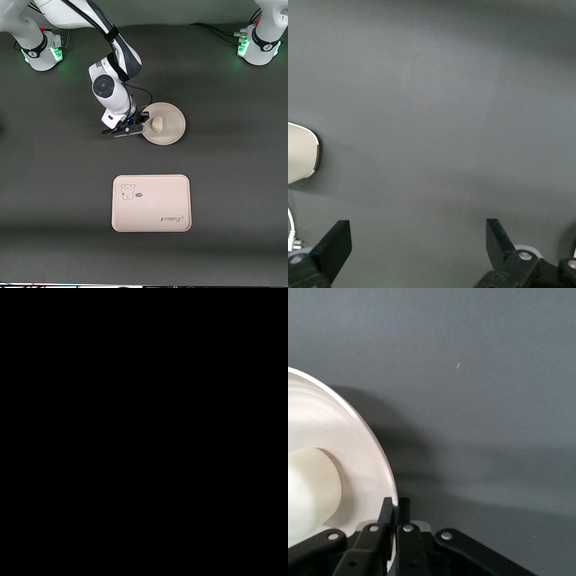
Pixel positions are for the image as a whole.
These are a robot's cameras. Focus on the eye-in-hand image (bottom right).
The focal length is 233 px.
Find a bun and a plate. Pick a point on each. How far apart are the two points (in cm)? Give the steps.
Bun: at (304, 491), depth ≈ 15.7 cm
Plate: at (333, 419), depth ≈ 17.6 cm
Offset in the image plane ≈ 5.2 cm
Depth offset = 17.6 - 15.7 = 1.9 cm
Straight-line distance = √(offset in the image plane² + depth offset²) = √(5.2² + 1.9²) = 5.5 cm
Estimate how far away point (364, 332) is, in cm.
18.7
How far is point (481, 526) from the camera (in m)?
0.199
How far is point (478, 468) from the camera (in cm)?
18.9
